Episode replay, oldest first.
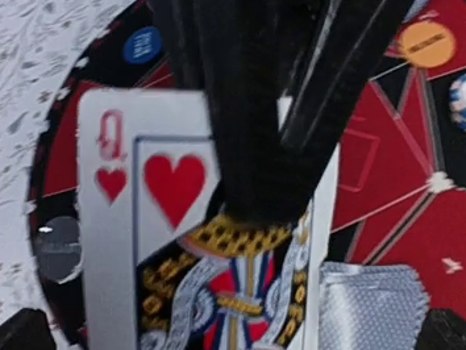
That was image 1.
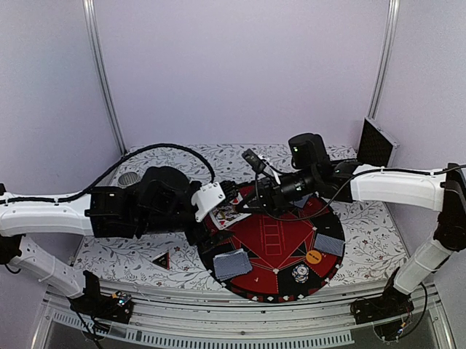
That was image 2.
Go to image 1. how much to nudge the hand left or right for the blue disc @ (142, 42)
Estimate: 3.8 inches left.

